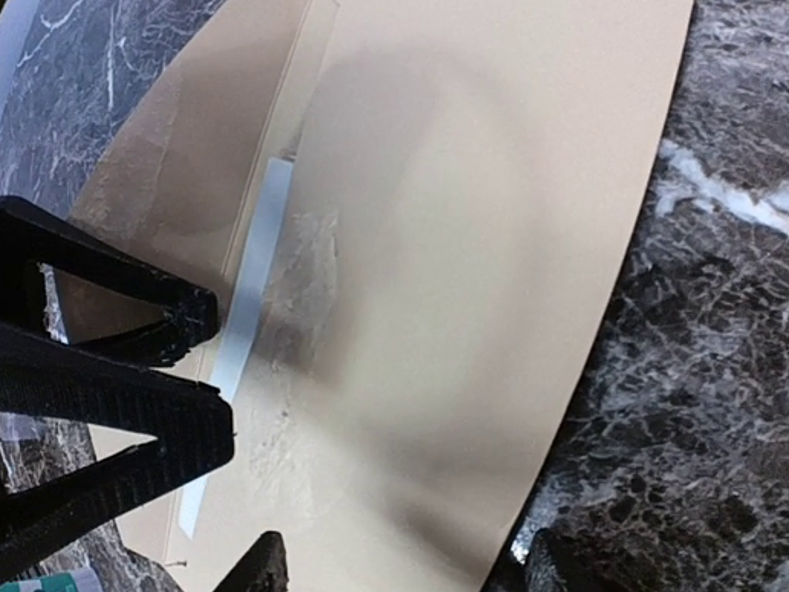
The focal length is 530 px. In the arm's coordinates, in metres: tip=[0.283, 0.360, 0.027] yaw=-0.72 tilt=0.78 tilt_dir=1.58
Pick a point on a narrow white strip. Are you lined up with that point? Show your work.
Narrow white strip: at (240, 331)
Where the gripper would land if it went straight down: (441, 537)
Offset right in the image ≈ -0.065 m
Offset up in the image ≈ 0.047 m
Image right, in the arm's axes = (cos(yaw), sin(yaw)) = (cos(-0.72), sin(-0.72)) = (0.752, -0.659)
Image up, in the arm's axes = (-sin(yaw), cos(yaw)) = (0.659, 0.752)
Move = offset right * image right + offset up * image up = -0.065 * (0.752, -0.659) + 0.047 * (0.659, 0.752) = (-0.018, 0.078) m
Target = tip + move = (0.283, 0.360) + (-0.018, 0.078) = (0.265, 0.438) m
Length of the move = sqrt((-0.018)^2 + 0.078^2) = 0.080 m
Lined up (within 0.02 m)? 0.080 >= 0.02, so no
